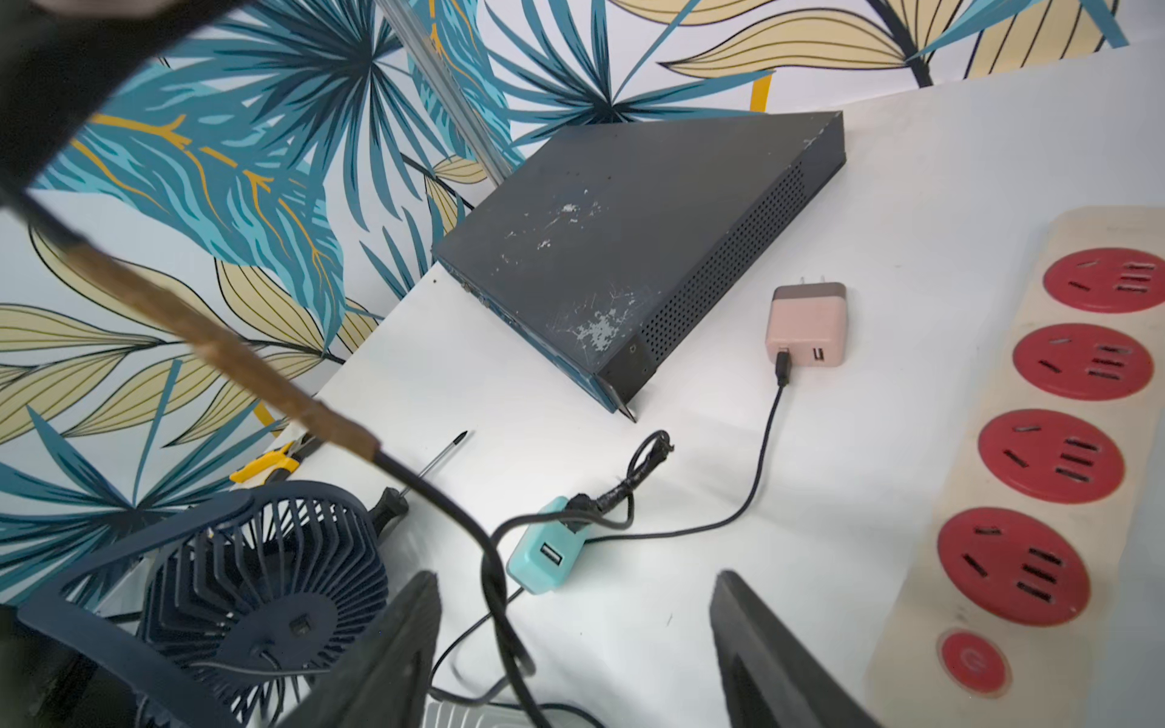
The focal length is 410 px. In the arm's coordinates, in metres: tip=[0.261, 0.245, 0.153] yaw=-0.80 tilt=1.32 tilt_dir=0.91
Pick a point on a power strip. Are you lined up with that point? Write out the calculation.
Power strip: at (989, 645)
Going straight down, the gripper lands at: (721, 706)
Offset right in the picture ≈ 0.098 m
Offset up in the picture ≈ 0.004 m
Picture right, in the arm's axes = (cos(yaw), sin(yaw)) = (cos(-0.80), sin(-0.80)) = (0.697, -0.717)
Picture up, in the arm's axes = (-sin(yaw), cos(yaw)) = (0.717, 0.697)
Move = offset right × picture right + offset up × picture up = 0.098 × (0.697, -0.717) + 0.004 × (0.717, 0.697) = (0.071, -0.067) m
Target = tip + move = (0.261, 0.245) + (0.071, -0.067) = (0.332, 0.178) m
Distance to move = √(0.071² + (-0.067)²) = 0.098 m
Lined up (within 0.02 m)? 0.098 ≥ 0.02, so no
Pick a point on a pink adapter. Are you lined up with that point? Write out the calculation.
Pink adapter: at (807, 314)
Going straight down, the gripper lands at: (721, 706)
Offset right in the picture ≈ 0.103 m
Offset up in the picture ≈ 0.166 m
Picture right, in the arm's axes = (cos(yaw), sin(yaw)) = (cos(-0.80), sin(-0.80)) = (0.697, -0.717)
Picture up, in the arm's axes = (-sin(yaw), cos(yaw)) = (0.717, 0.697)
Move = offset right × picture right + offset up × picture up = 0.103 × (0.697, -0.717) + 0.166 × (0.717, 0.697) = (0.191, 0.042) m
Target = tip + move = (0.261, 0.245) + (0.191, 0.042) = (0.452, 0.287) m
Distance to move = √(0.191² + 0.042²) = 0.196 m
Lined up (within 0.02 m)? 0.196 ≥ 0.02, so no
